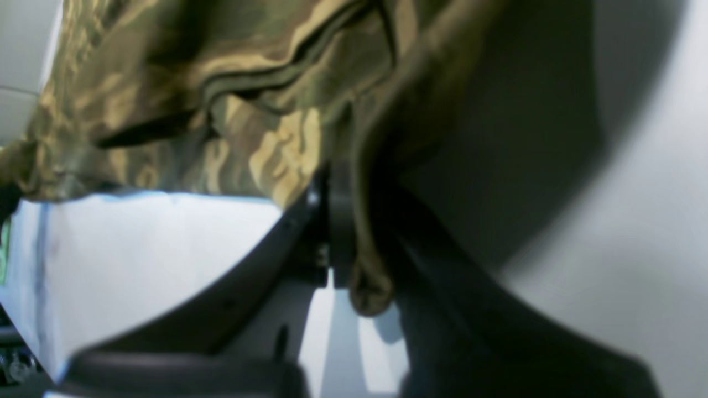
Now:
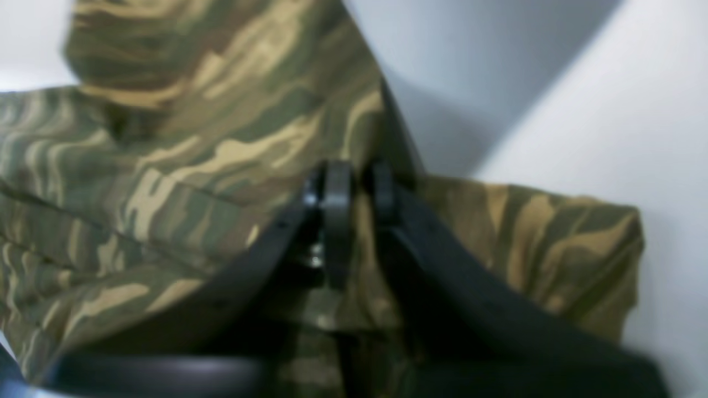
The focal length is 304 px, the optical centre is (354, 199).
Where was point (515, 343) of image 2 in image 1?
on the gripper
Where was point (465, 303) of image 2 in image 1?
on the gripper
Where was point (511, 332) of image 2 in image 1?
on the gripper
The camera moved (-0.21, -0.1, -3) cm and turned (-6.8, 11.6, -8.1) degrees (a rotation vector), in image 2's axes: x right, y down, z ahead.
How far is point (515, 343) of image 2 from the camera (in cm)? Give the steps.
In image 1: it moves with the camera, so can't triangulate
Estimated depth: about 4.9 cm
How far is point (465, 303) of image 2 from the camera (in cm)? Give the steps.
In image 1: it moves with the camera, so can't triangulate
Estimated depth: about 5.8 cm
